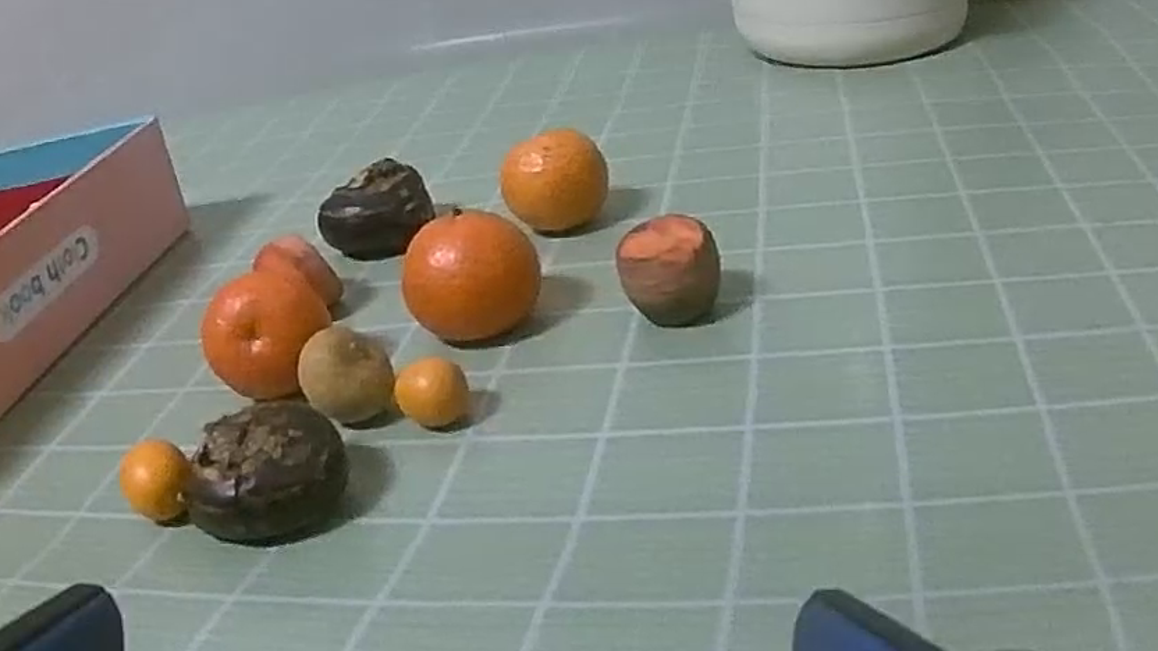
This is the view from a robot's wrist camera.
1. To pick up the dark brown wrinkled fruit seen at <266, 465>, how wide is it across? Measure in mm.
38 millimeters.
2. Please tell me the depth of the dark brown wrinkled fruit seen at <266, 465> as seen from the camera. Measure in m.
0.242 meters.
